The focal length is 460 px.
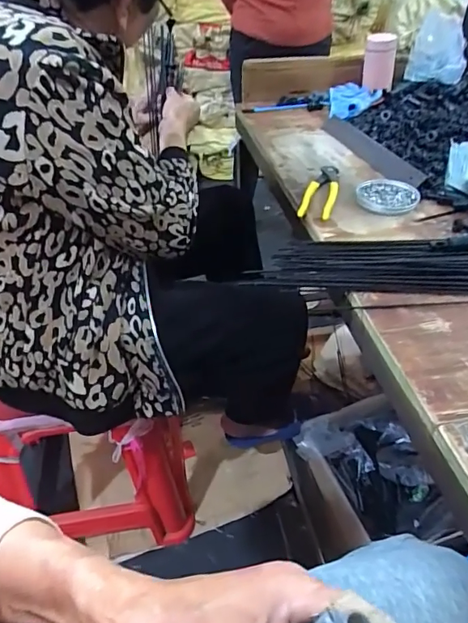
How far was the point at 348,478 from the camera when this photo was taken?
0.932 meters

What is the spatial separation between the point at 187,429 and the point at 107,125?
0.887m

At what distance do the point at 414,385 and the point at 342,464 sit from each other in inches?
23.19

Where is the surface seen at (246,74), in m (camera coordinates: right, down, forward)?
(0.027, -0.516, 1.004)

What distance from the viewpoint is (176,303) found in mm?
716

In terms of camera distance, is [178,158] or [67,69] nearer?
[67,69]

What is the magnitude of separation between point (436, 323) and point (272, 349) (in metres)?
0.249

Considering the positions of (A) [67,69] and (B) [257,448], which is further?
(B) [257,448]

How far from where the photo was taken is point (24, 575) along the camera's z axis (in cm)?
24.9

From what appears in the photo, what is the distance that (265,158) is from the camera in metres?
0.781

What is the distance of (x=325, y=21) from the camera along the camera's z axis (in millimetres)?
1377

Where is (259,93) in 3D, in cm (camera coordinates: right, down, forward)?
(5.6, -48.2, 102.2)

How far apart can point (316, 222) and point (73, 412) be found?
46.3 cm

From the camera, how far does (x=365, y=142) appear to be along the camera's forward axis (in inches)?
32.36

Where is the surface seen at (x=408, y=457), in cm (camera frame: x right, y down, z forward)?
(35.3, 29.6, 93.6)

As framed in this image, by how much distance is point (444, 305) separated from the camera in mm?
501

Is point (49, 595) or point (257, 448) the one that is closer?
point (49, 595)

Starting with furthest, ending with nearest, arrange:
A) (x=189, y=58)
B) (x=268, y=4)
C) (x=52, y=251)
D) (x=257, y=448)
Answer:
(x=189, y=58) > (x=268, y=4) > (x=257, y=448) > (x=52, y=251)

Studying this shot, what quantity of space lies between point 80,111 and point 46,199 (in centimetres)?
11.4

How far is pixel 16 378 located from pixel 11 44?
1.407ft

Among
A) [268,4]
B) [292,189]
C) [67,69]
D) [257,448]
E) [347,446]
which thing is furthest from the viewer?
[268,4]

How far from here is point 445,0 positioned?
173.5cm

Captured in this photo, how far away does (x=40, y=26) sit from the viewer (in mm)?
489
